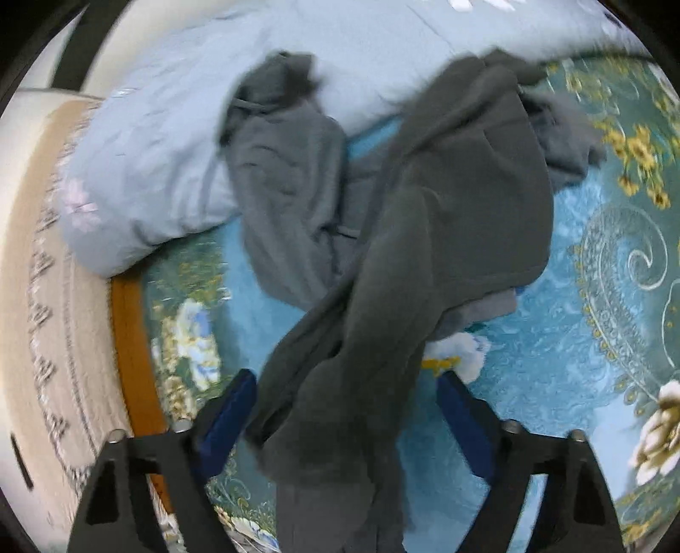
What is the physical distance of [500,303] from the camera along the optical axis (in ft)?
0.679

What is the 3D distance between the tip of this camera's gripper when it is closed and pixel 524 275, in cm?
17.9

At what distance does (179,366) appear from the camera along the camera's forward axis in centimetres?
55.4

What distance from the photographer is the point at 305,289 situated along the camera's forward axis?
27.1 centimetres

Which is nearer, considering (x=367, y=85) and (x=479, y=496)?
(x=479, y=496)

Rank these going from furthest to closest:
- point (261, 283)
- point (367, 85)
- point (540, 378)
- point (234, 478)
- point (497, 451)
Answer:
point (234, 478), point (261, 283), point (367, 85), point (540, 378), point (497, 451)

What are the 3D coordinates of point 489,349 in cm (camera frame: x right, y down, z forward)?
(14.3, 5.1, 22.7)

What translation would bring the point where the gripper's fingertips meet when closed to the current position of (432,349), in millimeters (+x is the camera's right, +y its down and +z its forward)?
(91, 17, 130)

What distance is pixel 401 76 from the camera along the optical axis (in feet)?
0.735

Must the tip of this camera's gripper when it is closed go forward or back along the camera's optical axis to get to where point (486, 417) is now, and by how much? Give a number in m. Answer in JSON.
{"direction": "back", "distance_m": 0.061}

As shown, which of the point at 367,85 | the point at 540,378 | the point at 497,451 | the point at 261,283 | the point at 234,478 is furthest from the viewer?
the point at 234,478

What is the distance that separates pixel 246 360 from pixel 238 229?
22.2cm

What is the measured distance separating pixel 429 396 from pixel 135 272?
3.080ft

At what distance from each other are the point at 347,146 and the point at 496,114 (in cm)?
18.9

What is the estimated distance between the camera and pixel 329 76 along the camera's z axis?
0.862ft

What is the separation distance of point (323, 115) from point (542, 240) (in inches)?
10.40

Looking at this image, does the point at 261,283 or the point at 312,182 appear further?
the point at 261,283

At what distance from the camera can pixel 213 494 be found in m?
0.525

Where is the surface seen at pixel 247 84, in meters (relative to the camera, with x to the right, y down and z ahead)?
(-0.121, -0.269, 0.232)

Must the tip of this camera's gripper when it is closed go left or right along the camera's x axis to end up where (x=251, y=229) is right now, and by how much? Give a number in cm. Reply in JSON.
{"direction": "left", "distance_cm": 12.1}

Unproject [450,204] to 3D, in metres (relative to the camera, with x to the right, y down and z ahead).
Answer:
(0.091, -0.080, 0.202)

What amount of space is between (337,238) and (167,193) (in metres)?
0.385

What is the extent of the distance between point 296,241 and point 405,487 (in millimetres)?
326

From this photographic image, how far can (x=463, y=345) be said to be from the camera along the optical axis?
0.242 m

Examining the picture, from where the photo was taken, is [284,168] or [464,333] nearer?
[464,333]

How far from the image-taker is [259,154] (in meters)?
0.280

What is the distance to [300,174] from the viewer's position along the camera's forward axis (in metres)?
0.278
